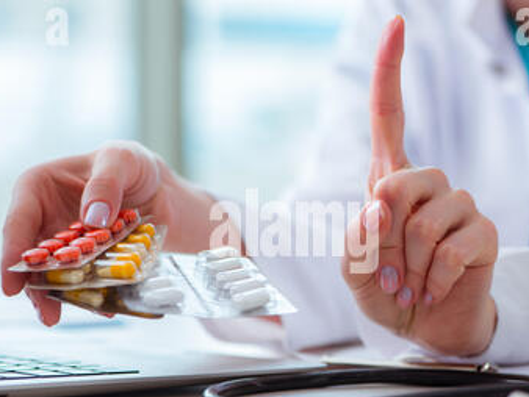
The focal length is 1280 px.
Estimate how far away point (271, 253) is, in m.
0.814
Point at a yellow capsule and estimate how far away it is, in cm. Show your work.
Pixel: (116, 269)
Edges: (96, 269), (136, 271)
Size in pixels = √((136 - 96)² + (271 - 269)²) = 40 px
Real size ≈ 1.9 cm
Depth = focal length × real size / size in pixels = 1280 × 1.9 / 40 = 60.8 cm
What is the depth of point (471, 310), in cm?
71.2
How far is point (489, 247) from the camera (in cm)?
67.2
